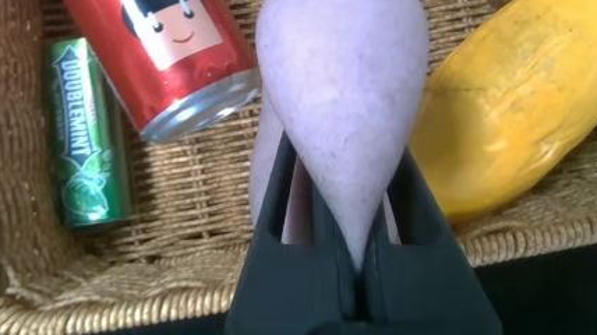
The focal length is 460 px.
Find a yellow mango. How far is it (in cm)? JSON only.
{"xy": [541, 70], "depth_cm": 14.9}
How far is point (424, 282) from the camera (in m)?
0.08
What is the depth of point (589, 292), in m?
0.21
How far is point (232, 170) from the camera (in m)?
0.22
